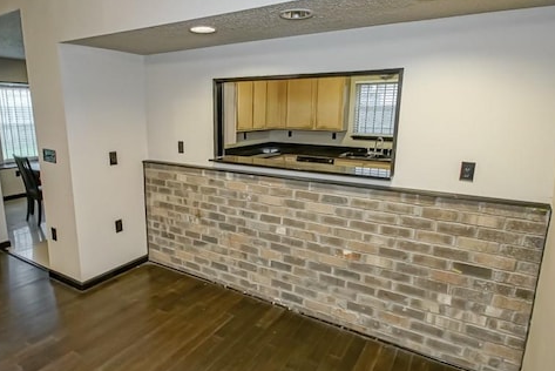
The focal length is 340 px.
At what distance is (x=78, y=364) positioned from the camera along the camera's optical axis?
2.14m

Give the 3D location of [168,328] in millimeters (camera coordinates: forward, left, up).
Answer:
(2550, 820, -1059)

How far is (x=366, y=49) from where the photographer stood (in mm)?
2191

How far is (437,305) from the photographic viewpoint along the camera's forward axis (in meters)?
2.28

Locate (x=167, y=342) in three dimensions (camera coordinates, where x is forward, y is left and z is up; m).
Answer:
(2.40, 0.78, -1.09)

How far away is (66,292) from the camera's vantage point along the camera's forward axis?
293cm

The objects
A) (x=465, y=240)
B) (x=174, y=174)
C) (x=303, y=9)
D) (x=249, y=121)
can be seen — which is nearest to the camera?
(x=303, y=9)

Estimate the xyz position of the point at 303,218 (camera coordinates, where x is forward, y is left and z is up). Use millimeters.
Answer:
(2629, -185, -248)

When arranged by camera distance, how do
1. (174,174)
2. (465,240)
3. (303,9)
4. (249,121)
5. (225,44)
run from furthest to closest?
(249,121) > (174,174) > (225,44) > (465,240) > (303,9)

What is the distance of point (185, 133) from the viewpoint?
3069 mm

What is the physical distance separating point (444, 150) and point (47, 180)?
316 cm

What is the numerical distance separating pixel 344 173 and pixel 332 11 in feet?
3.50

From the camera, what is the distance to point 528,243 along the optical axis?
78.0 inches

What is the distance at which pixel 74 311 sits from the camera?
105 inches

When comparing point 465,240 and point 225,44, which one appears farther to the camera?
point 225,44

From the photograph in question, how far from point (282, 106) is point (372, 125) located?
133 cm

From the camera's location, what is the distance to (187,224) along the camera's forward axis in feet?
10.6

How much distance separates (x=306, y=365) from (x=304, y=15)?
2.11 meters

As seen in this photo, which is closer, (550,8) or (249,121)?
(550,8)

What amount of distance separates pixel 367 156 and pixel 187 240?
2.64 meters

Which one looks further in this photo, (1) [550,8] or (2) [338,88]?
(2) [338,88]

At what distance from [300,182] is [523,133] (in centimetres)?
133

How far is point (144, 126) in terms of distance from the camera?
3286 mm
